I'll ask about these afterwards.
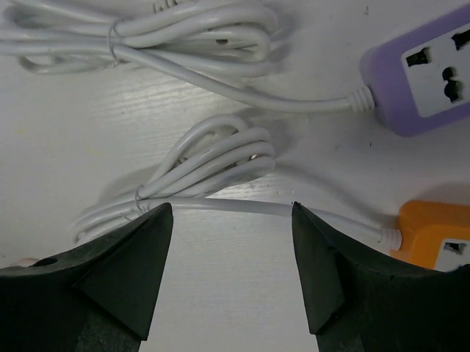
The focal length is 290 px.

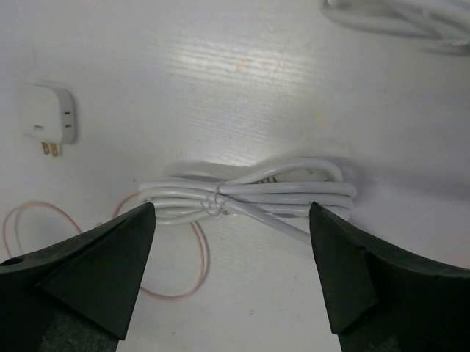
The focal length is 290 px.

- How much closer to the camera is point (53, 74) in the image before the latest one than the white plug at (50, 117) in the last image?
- 2.5 inches
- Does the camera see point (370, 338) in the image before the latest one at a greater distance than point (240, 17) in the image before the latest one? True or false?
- False
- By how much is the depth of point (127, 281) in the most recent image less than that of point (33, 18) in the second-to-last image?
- 2.6 inches
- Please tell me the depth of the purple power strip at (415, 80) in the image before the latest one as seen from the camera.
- 5.5 inches
